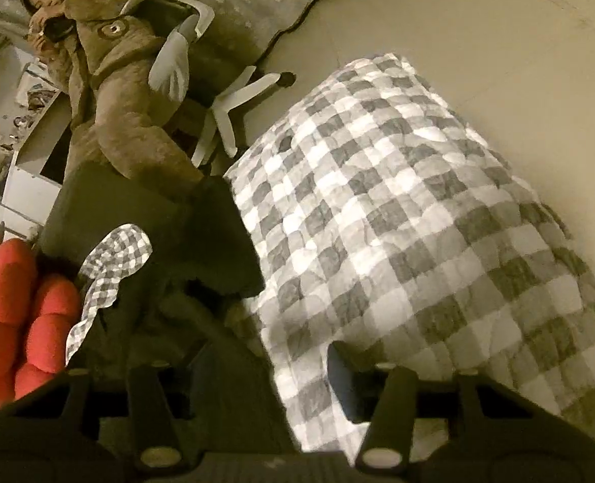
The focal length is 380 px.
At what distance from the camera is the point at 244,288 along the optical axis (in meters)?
0.216

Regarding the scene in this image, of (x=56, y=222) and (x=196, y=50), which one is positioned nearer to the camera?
(x=56, y=222)

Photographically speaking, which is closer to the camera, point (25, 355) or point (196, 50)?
point (25, 355)

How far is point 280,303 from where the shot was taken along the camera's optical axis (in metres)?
0.196

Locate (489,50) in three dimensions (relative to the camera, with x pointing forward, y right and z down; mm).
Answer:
(669, 422, -416)

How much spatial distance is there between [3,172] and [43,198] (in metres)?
0.311

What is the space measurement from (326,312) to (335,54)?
116.2cm

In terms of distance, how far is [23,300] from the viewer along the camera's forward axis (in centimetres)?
55.4

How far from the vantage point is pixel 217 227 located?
264 millimetres

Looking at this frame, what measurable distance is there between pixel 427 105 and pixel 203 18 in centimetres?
118.6

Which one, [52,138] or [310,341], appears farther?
[52,138]

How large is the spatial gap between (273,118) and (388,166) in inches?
43.55

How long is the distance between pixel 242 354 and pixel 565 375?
0.146 m

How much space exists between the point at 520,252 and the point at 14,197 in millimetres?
1399

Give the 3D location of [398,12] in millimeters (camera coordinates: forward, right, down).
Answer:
(972, 316, -696)

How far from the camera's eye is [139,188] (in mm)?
754

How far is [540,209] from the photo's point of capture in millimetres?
145

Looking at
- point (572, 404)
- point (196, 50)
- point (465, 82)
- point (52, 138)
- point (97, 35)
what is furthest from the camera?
point (196, 50)

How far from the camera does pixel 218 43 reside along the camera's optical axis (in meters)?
1.496

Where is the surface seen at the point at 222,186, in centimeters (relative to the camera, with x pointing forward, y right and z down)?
(30.7, -6.2, -4.6)

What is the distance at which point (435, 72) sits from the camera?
30.28 inches

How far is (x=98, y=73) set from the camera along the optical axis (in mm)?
935

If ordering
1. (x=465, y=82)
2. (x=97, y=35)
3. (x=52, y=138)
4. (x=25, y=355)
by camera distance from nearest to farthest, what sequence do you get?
(x=25, y=355)
(x=465, y=82)
(x=97, y=35)
(x=52, y=138)
